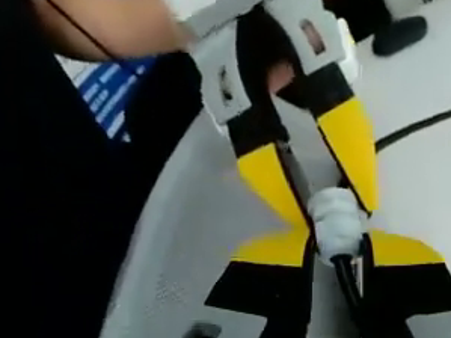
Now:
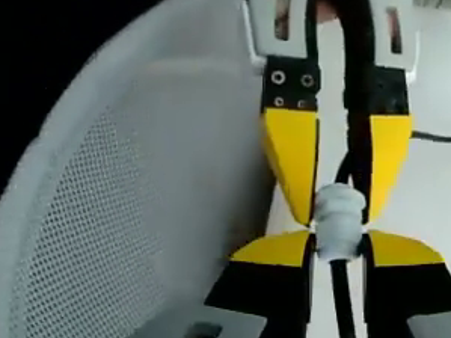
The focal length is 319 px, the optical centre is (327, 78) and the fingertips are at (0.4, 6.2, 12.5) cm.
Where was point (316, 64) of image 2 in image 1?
[267, 104]
